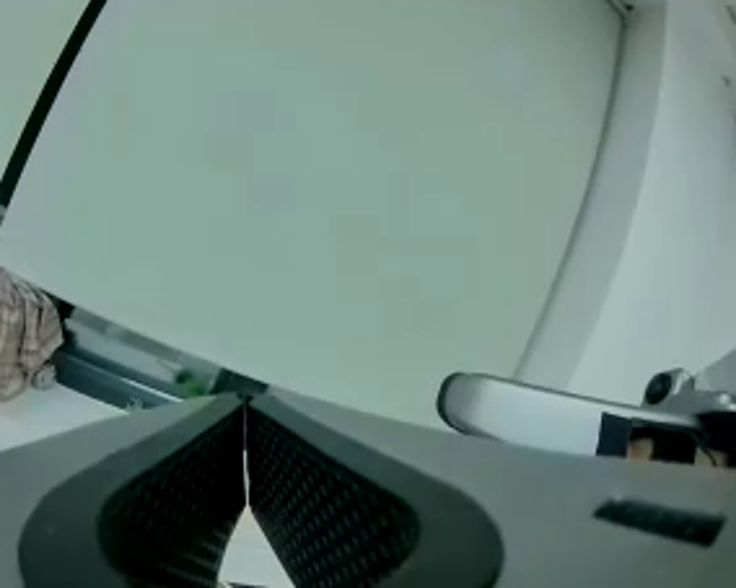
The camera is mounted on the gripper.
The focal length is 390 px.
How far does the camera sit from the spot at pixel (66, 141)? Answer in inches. The spot at pixel (66, 141) sits about 27.8 inches away.
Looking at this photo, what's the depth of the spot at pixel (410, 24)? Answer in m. 1.035 metres.
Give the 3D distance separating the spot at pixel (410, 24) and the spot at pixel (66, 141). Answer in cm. That's roughly 104.2 centimetres.
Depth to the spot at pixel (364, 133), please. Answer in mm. Somewhere near 1053 millimetres.
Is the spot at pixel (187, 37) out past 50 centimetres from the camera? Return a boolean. True
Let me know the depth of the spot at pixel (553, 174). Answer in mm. Close to 1437 millimetres.
